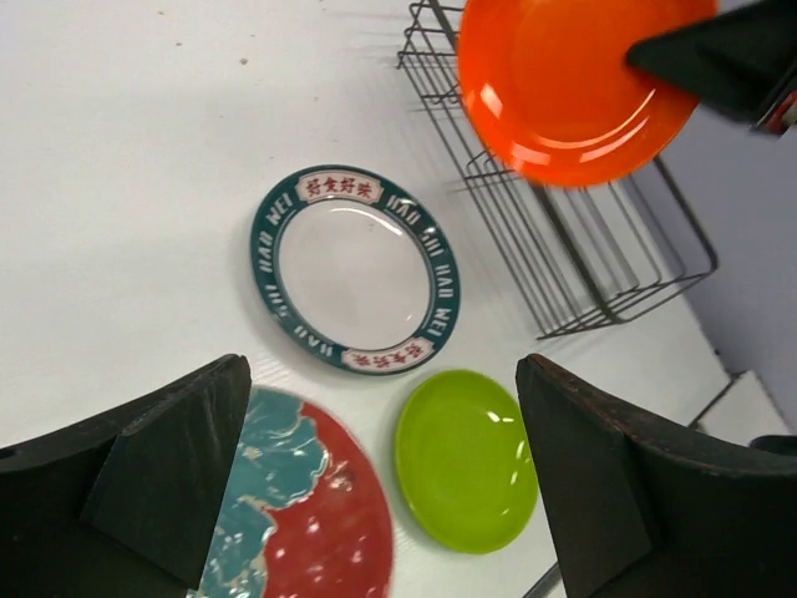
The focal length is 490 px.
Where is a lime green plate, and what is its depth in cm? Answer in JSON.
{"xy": [463, 457], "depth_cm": 42.0}
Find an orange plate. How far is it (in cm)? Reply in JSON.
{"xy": [557, 105], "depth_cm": 30.4}
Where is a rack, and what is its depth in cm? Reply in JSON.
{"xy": [595, 256], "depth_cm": 63.4}
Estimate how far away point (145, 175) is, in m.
0.37
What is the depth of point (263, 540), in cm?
31.9
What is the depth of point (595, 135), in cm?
30.4
